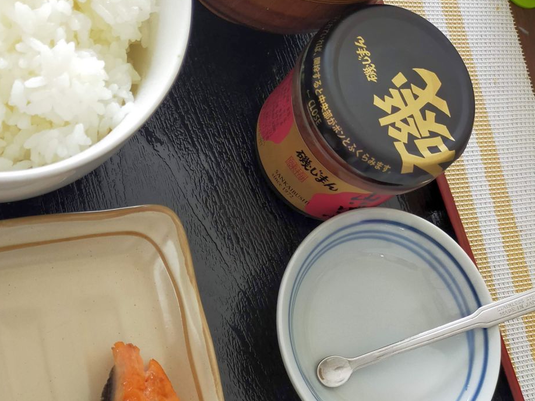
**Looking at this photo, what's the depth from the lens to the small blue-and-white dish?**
342 millimetres

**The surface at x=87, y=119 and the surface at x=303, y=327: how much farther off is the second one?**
60 millimetres

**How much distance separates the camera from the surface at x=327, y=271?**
339 millimetres

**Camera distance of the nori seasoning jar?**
285 millimetres

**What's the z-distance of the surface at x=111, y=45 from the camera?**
287 millimetres

